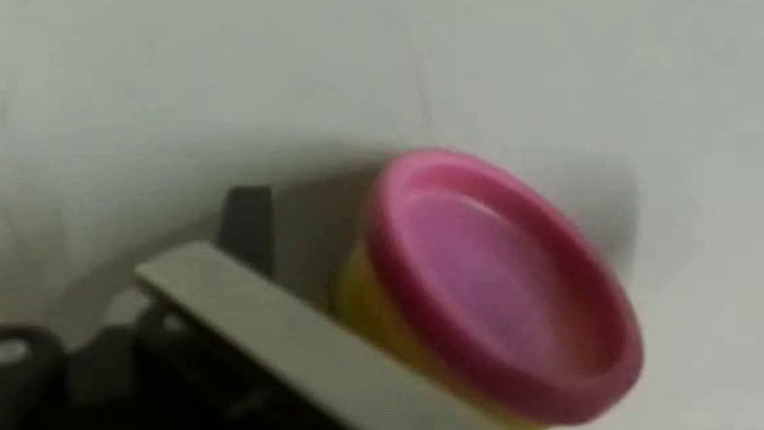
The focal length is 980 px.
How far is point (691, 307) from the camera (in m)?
0.20
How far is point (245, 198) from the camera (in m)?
0.15
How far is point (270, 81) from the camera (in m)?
0.20
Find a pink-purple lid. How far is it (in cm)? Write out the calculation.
Pixel: (502, 285)
Edge pixels: (384, 170), (614, 401)
Span in pixels = √((614 - 384)² + (401 - 170)²) = 326 px
Physical span ≈ 5.4 cm
Distance = focal length · physical span / span in pixels = 980 · 5.4 / 326 = 16.2 cm
